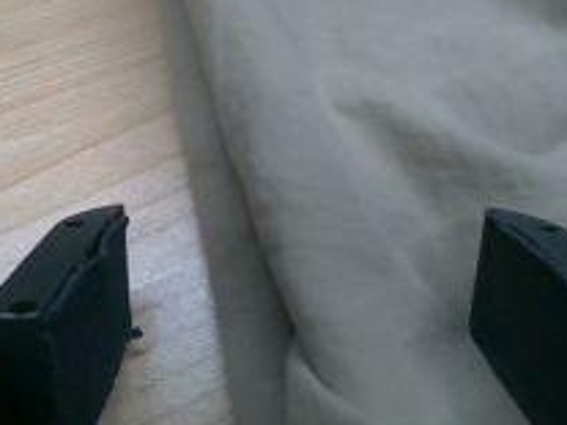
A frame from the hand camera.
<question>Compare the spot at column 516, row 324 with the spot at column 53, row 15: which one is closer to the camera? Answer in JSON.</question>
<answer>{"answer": "spot at column 516, row 324"}</answer>
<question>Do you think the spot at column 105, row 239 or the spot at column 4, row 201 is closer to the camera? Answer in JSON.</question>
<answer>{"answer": "spot at column 105, row 239"}</answer>
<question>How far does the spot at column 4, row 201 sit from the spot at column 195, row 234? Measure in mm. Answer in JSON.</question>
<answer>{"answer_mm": 41}</answer>
